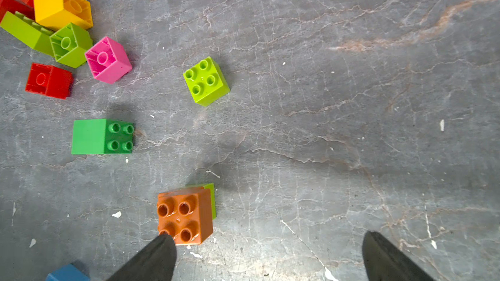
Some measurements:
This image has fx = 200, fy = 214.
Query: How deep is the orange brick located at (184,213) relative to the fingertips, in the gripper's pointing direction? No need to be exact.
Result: 4cm
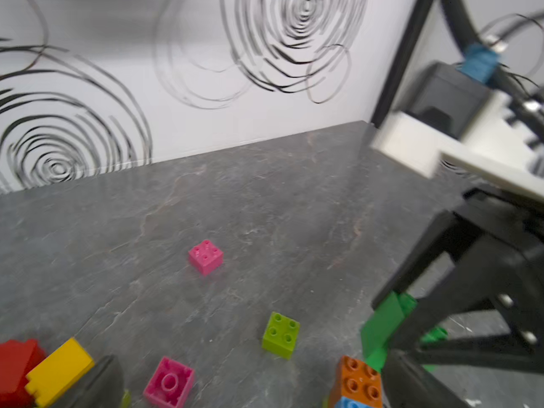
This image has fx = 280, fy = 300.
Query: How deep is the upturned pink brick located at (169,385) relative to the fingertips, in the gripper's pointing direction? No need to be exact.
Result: 10cm
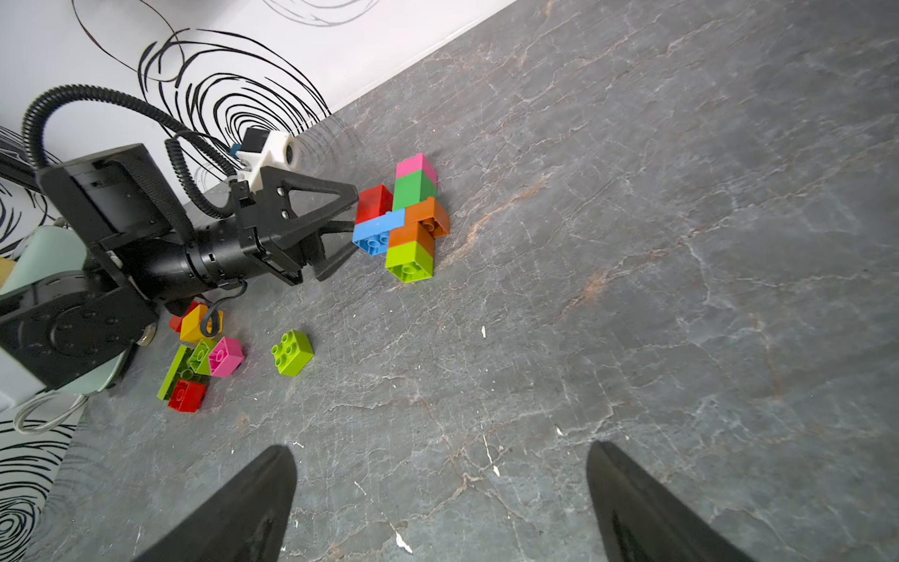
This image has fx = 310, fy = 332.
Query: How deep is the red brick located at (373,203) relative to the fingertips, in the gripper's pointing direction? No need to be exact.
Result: 26cm
